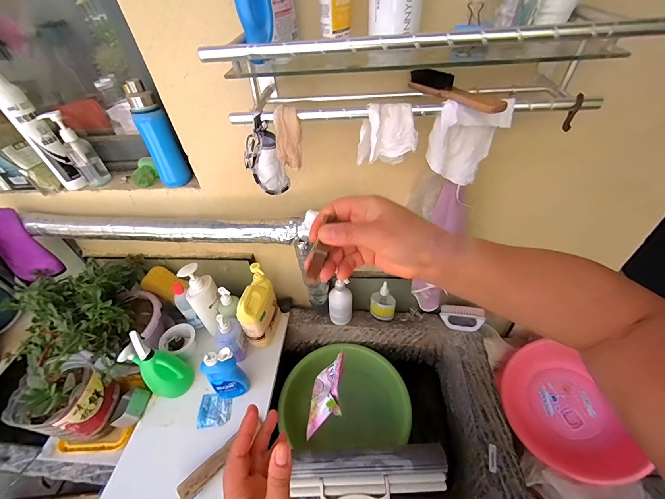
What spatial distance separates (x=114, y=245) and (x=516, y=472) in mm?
1300

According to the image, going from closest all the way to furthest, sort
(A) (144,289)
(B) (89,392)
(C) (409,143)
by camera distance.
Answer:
(C) (409,143), (B) (89,392), (A) (144,289)

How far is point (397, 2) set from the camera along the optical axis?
0.426 m

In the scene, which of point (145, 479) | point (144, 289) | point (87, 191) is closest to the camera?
point (145, 479)

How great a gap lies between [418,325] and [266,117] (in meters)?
0.794

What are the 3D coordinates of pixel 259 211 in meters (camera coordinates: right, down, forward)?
(-0.196, -0.100, 0.789)

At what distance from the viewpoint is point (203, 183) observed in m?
0.766

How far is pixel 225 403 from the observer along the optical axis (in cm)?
81.4

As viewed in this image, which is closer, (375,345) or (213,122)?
(213,122)

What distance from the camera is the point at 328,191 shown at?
2.540 ft

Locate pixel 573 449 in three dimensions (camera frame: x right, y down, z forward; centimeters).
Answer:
(77.2, 63.9, 94.6)

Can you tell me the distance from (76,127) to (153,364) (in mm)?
757

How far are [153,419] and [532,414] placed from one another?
1.192 m

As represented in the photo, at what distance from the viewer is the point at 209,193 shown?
2.555 ft

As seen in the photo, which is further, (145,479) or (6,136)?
(6,136)

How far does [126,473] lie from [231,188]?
0.732 m

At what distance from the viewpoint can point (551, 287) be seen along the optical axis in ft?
0.906

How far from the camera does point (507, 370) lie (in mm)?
1074

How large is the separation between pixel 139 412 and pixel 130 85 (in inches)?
32.59

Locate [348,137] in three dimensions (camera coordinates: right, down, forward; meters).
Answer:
(0.035, -0.245, 0.647)

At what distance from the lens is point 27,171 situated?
0.801 meters

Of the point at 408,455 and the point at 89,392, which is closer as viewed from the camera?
the point at 408,455

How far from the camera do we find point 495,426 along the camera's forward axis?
2.480ft
